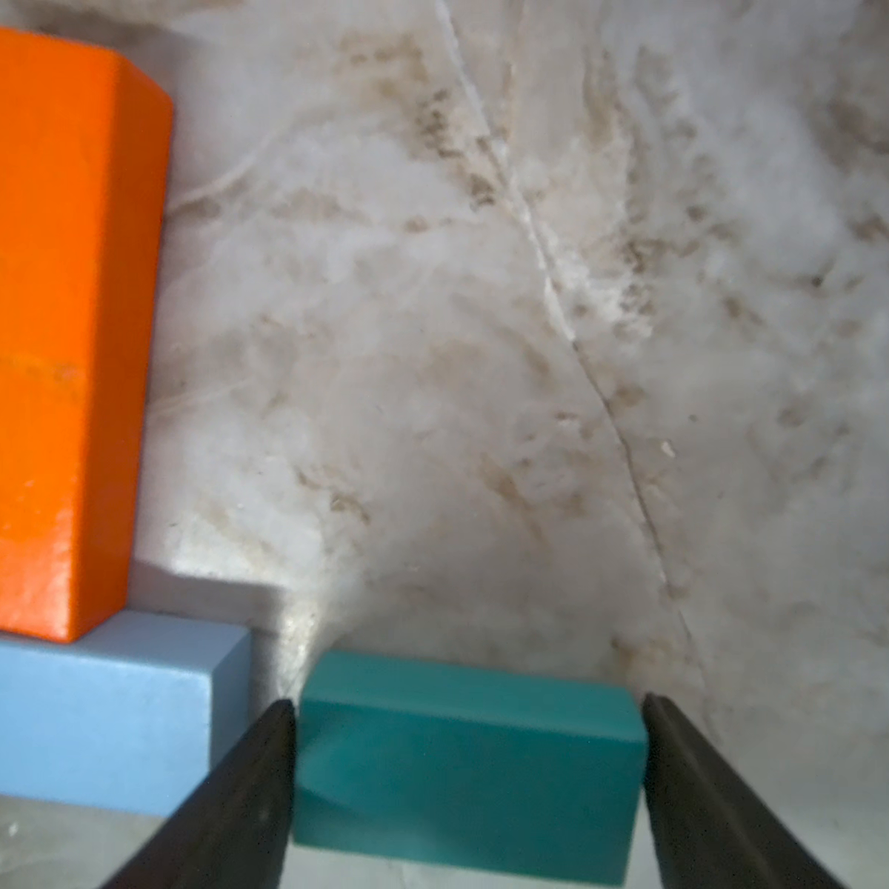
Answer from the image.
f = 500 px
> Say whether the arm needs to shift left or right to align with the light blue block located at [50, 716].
Looks like left.
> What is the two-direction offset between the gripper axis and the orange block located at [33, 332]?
Go 2.7 inches left and 2.6 inches up.
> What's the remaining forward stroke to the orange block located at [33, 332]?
It's 0.5 inches.
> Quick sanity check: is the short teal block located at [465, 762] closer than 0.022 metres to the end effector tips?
Yes.
